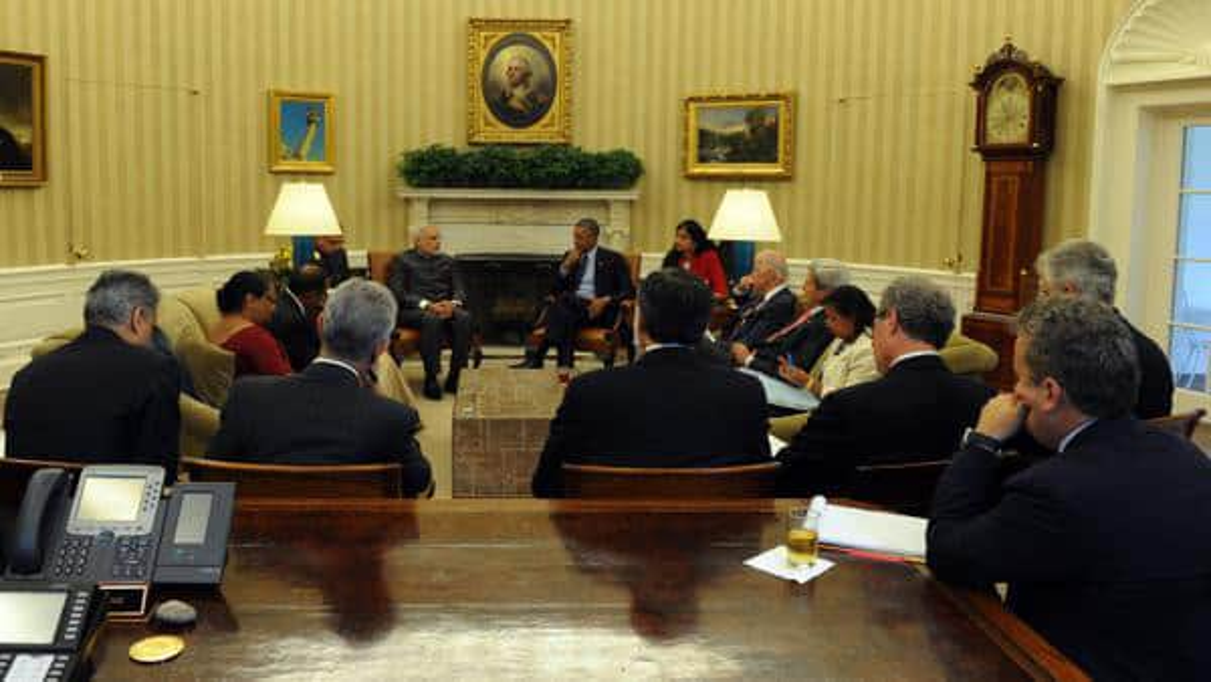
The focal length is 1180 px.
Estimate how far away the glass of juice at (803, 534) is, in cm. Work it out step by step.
Edges: (799, 512), (803, 564)
Physical size ~ 10.5 cm
Apparent size = sqrt((803 - 799)**2 + (564 - 512)**2) = 52 px
Depth = focal length * physical size / apparent size = 1180 * 10.5 / 52 = 238.3 cm
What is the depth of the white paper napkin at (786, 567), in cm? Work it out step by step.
Edges: (743, 562), (834, 565)
Physical size ~ 18.3 cm
Apparent size = sqrt((834 - 743)**2 + (565 - 562)**2) = 91 px
Depth = focal length * physical size / apparent size = 1180 * 18.3 / 91 = 237.3 cm
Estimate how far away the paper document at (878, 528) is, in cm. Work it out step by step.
Edges: (817, 521), (926, 540)
Physical size ~ 24.2 cm
Apparent size = sqrt((926 - 817)**2 + (540 - 521)**2) = 111 px
Depth = focal length * physical size / apparent size = 1180 * 24.2 / 111 = 257.3 cm
